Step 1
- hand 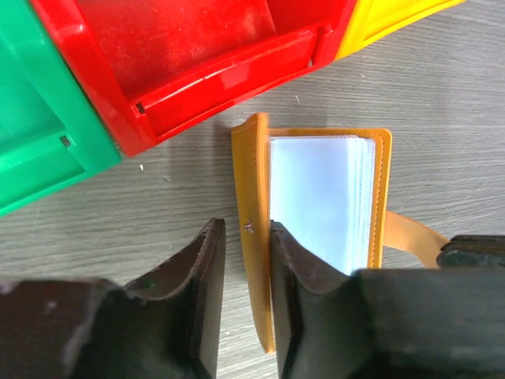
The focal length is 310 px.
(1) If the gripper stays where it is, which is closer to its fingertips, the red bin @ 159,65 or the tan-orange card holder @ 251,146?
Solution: The tan-orange card holder.
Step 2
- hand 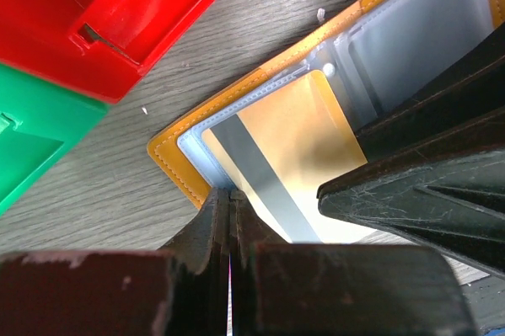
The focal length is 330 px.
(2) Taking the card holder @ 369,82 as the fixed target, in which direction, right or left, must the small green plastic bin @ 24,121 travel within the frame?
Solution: Right.
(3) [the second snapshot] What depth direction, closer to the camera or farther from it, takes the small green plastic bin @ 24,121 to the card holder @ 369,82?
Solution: Farther.
